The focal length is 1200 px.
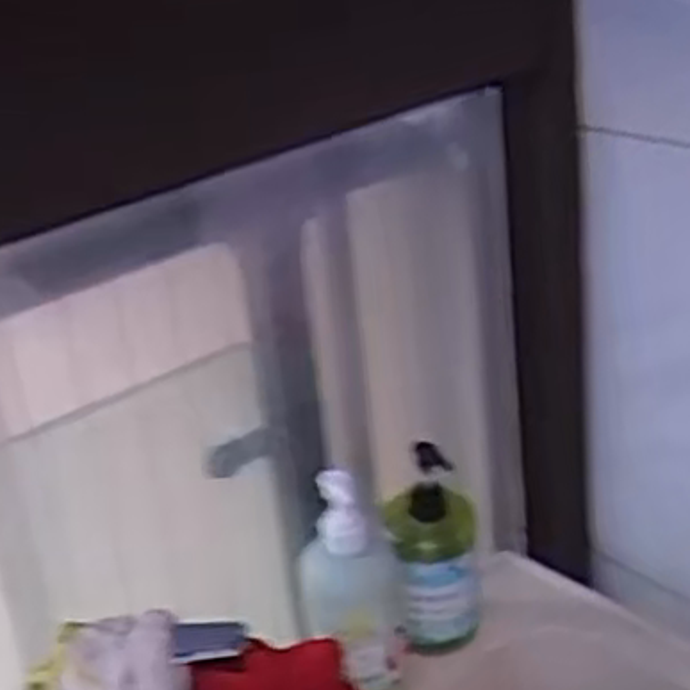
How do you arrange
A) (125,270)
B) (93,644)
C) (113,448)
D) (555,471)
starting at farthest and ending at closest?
(555,471) → (113,448) → (125,270) → (93,644)

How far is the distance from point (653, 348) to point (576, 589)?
0.683 ft

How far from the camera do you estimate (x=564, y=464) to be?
106.3cm

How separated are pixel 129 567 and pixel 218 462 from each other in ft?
0.37

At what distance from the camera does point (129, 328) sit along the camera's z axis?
90.7 cm

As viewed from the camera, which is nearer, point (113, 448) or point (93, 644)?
point (93, 644)

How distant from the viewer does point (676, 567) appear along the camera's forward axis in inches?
38.27

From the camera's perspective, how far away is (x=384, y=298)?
0.99 meters

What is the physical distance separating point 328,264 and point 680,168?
10.87 inches

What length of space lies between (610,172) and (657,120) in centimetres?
8.6

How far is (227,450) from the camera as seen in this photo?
101.1cm

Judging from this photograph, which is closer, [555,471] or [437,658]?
[437,658]

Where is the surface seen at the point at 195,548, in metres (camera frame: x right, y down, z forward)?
(-0.127, 0.173, 1.018)

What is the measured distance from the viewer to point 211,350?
0.97 metres

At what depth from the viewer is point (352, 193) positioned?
92.3 centimetres

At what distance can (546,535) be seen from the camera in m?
1.07

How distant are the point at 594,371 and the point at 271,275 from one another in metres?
0.29

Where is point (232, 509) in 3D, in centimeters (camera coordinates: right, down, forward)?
(-9.6, 14.0, 102.3)

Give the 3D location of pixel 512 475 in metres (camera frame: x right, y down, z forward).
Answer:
(0.149, 0.116, 1.074)

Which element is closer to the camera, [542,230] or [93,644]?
[93,644]

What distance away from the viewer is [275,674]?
0.83 metres

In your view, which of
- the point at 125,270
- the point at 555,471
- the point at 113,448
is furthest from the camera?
the point at 555,471

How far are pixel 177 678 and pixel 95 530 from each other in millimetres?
267
